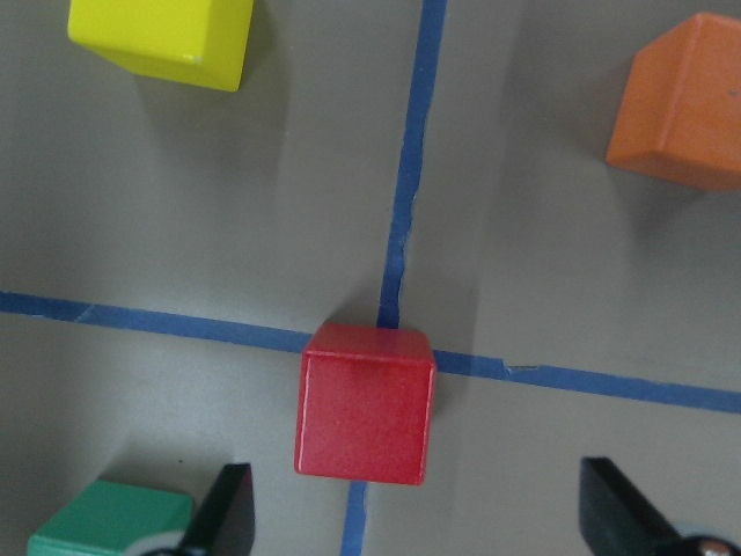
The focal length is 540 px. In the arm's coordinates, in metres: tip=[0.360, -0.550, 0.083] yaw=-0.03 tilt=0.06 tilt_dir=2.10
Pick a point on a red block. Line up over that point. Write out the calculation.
Red block: at (366, 377)
Spot straight below the gripper: (409, 430)
Error right in the image ≈ -0.016 m
Error up in the image ≈ 0.020 m
Image right, in the arm's axes = (cos(yaw), sin(yaw)) = (cos(-0.03), sin(-0.03)) = (1.000, -0.030)
Image up, in the arm's axes = (-sin(yaw), cos(yaw)) = (0.030, 1.000)
Move = error right · image right + error up · image up = -0.016 · (1.000, -0.030) + 0.020 · (0.030, 1.000) = (-0.015, 0.020) m
Goal = tip + move = (0.360, -0.550) + (-0.015, 0.020) = (0.345, -0.530) m
Distance to move = √((-0.015)² + 0.020²) = 0.025 m
Lined up before the move (within 0.02 m)? 0.025 ≥ 0.02, so no
